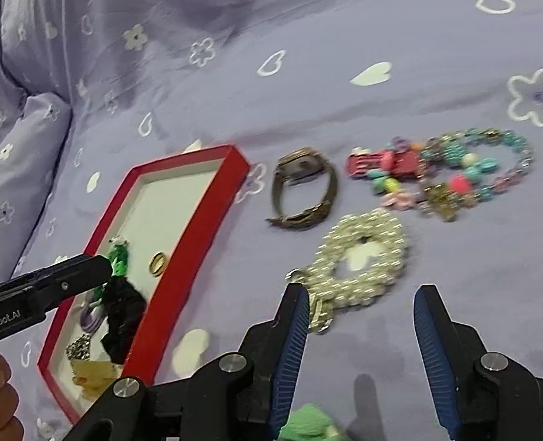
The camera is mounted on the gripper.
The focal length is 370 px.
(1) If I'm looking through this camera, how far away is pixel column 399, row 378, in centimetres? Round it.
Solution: 15 centimetres.
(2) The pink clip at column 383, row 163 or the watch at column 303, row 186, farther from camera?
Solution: The watch.
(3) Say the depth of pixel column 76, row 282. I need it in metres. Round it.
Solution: 0.21 metres.
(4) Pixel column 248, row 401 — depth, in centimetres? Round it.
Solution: 7 centimetres.
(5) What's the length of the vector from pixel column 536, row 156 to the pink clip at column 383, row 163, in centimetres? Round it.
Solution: 9 centimetres.
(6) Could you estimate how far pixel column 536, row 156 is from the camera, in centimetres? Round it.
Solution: 16 centimetres.
